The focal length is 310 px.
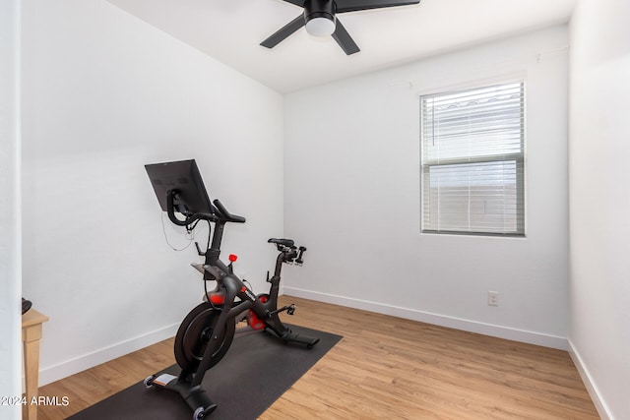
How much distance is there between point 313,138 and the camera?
3795 millimetres

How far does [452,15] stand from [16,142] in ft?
9.45

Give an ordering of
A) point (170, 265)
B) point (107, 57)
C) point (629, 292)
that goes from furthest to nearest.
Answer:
point (170, 265), point (107, 57), point (629, 292)

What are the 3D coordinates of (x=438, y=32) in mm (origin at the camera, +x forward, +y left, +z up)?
(2633, -1064, 1526)

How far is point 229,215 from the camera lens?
1914 mm

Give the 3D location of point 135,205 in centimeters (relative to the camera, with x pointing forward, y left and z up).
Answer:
(243, 143, 4)

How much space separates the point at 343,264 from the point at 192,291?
5.41 ft

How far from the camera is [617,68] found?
1516 mm

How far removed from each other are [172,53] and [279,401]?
2.88m

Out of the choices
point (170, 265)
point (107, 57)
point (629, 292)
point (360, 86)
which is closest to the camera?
point (629, 292)

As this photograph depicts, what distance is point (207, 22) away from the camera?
8.16ft

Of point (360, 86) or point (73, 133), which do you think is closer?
point (73, 133)

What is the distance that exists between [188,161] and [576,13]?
2.94 meters

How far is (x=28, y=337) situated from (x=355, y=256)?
2.75 m

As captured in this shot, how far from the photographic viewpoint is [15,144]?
36cm

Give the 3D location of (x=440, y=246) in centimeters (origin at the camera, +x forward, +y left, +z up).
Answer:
(300, -123, -36)

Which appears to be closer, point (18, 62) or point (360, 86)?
point (18, 62)

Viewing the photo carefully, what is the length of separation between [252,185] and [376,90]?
1755mm

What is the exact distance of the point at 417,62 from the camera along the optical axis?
123 inches

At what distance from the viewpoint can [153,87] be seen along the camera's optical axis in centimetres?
256

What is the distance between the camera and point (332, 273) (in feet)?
12.0

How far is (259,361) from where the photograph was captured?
2309 millimetres
